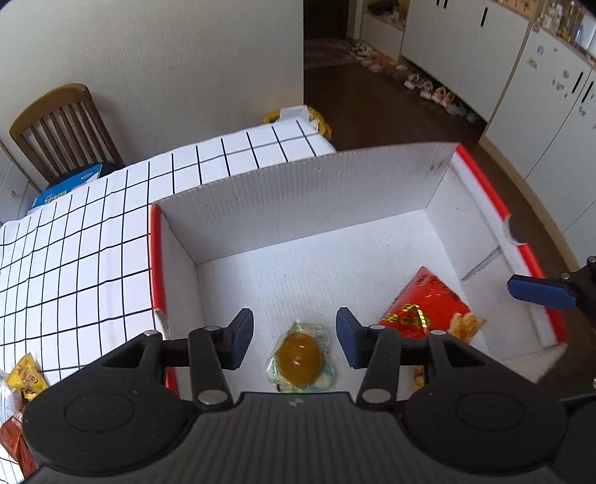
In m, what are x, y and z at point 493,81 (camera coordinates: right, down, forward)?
(1.181, -0.989, 1.113)

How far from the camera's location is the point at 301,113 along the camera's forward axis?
1035mm

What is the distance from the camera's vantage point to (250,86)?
0.955 meters

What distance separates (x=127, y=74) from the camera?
0.690 m

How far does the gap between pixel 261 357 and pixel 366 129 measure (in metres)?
1.567

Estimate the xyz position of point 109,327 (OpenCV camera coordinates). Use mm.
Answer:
(-201, 86, 244)

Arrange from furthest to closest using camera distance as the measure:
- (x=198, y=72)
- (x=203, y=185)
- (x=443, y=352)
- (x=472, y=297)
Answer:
(x=198, y=72)
(x=472, y=297)
(x=203, y=185)
(x=443, y=352)

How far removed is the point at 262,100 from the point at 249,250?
38.24 inches

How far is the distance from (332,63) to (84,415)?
8.173 feet

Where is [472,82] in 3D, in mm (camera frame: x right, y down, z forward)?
(1133, -1058, 1269)

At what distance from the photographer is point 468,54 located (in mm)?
1168

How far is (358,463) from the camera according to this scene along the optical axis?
3.9 centimetres

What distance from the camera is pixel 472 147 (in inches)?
56.85

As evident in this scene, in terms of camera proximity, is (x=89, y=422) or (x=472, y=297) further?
(x=472, y=297)

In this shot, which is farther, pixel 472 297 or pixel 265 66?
pixel 265 66

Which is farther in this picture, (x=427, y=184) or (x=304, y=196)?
(x=427, y=184)

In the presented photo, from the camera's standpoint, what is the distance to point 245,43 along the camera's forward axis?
0.783 meters

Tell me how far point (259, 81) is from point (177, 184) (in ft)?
2.746

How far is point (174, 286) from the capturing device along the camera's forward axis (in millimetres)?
187

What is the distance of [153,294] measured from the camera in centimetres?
15.5

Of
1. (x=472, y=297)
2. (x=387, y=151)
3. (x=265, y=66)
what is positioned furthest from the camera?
(x=265, y=66)

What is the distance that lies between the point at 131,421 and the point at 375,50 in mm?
2761

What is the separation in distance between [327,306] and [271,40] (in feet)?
3.233
